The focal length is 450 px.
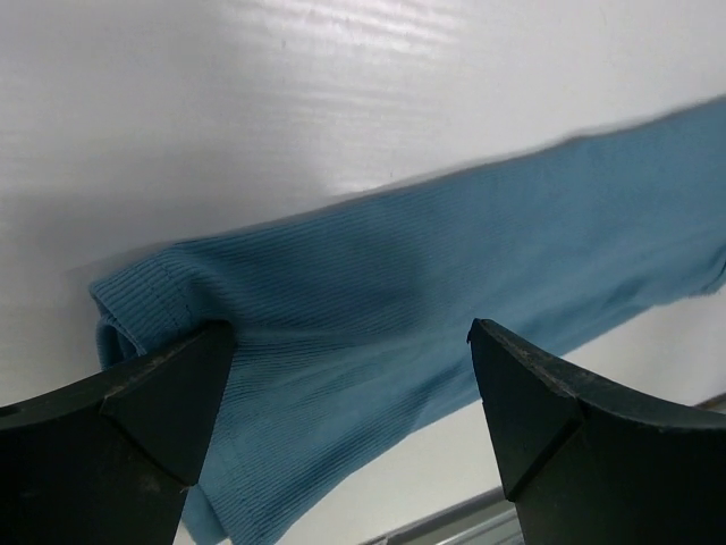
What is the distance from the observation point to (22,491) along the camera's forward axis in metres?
0.062

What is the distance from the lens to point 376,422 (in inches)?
8.04

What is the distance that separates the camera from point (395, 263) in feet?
0.542

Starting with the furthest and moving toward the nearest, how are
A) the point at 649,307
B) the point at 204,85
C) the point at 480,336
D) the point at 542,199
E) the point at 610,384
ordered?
the point at 649,307 → the point at 542,199 → the point at 480,336 → the point at 204,85 → the point at 610,384

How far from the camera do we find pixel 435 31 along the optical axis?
137 millimetres

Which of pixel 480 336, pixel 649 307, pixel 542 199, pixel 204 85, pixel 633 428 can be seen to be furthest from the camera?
pixel 649 307

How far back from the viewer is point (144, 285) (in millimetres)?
125

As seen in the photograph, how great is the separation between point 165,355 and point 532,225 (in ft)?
0.504

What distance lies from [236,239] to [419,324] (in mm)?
83

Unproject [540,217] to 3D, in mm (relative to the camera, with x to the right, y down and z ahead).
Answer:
(76, -27, 193)

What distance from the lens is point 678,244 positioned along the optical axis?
0.260 m

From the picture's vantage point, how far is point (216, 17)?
109 millimetres

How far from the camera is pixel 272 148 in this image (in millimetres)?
131

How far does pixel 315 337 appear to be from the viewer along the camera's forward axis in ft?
0.524

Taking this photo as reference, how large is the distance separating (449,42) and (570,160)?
8.1 centimetres

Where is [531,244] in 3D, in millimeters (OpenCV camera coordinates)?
(73, -15, 197)

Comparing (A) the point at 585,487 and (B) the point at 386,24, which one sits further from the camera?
(B) the point at 386,24

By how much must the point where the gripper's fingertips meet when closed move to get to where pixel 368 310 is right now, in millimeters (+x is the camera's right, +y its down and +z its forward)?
(7, -4, 18)

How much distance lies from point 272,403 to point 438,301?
0.253 feet

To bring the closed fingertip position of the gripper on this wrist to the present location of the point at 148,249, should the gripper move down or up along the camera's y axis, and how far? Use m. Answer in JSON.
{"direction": "up", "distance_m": 0.025}

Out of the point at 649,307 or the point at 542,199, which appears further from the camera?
the point at 649,307

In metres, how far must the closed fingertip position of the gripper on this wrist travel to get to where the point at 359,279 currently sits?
0.020

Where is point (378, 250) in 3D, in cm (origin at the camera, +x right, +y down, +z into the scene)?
(0.4, -1.0, 16.0)

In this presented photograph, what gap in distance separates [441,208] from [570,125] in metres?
0.069

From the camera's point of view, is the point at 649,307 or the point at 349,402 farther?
the point at 649,307

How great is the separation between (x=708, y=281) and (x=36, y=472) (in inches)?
14.70

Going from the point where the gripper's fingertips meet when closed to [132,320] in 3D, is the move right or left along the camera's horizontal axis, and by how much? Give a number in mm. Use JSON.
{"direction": "left", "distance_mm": 59}
